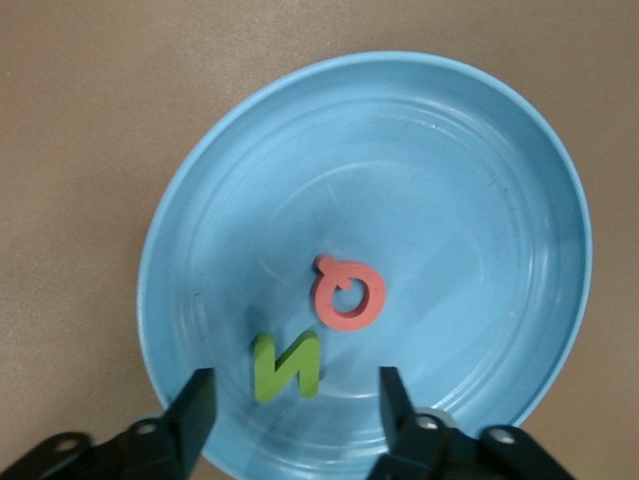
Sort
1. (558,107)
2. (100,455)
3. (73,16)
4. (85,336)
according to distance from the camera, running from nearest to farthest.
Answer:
(100,455), (73,16), (85,336), (558,107)

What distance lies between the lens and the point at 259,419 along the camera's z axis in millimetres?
181

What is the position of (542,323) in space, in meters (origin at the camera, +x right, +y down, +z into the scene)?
(0.111, 0.041, 0.192)

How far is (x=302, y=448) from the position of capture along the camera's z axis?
0.186 metres

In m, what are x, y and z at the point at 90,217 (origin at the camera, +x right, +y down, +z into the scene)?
(-0.093, -0.010, 0.155)

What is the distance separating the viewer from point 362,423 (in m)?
0.196

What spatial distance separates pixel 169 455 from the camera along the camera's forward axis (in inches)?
3.67

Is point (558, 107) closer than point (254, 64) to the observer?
No

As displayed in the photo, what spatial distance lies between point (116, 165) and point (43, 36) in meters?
0.050

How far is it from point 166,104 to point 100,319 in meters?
0.094

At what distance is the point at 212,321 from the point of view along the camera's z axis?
16.9 cm

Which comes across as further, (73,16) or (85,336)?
(85,336)

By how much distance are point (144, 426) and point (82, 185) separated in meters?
0.096

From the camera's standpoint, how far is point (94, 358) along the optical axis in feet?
0.550

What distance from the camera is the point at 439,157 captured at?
172 mm

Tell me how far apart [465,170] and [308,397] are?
0.419 feet

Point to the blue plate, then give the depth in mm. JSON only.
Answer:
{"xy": [448, 151], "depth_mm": 172}

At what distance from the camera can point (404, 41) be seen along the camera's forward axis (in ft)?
0.539
